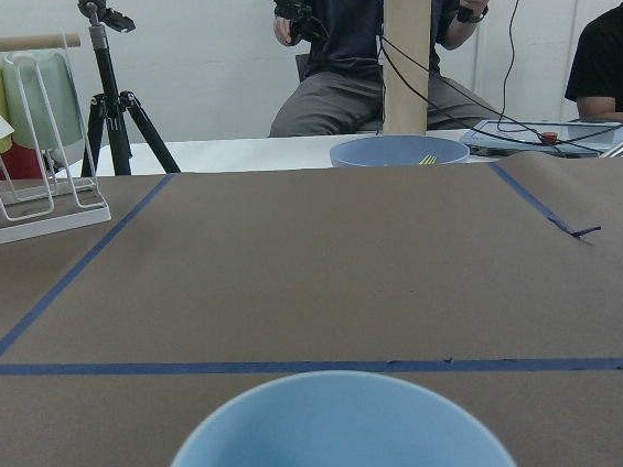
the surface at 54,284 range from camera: 388 mm
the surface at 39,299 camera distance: 367 mm
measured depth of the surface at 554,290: 351 mm
